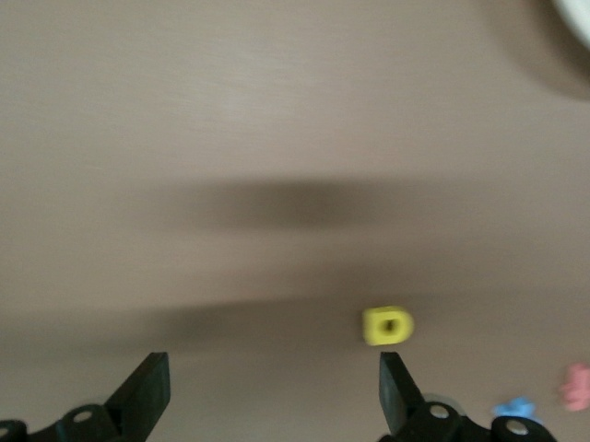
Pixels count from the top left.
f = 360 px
Question: What's the distance from my viewpoint to pixel (172, 331)? In cm, please. Just the number.
Answer: 23.0

Question: Q: distance between pixel (553, 321) and pixel (172, 331)? In cm, please. Just the number.
Answer: 25.7

Question: Quick one: depth of pixel (136, 239)? In cm, please. Just the number.
Answer: 21.5

Question: How far off is pixel (456, 313) from whoever took this picture? In cm, please. Just the number.
Answer: 23.8

Question: Estimate depth: pixel (553, 321). In cm, please. Just the number.
Answer: 24.3

Question: Please tell me the depth of pixel (267, 73) as seen from the camera. In cm, please. Just the number.
Answer: 19.8

Question: Straight-line distance, pixel (136, 239) to pixel (456, 313)? In cm, please. Just the number.
Answer: 21.1

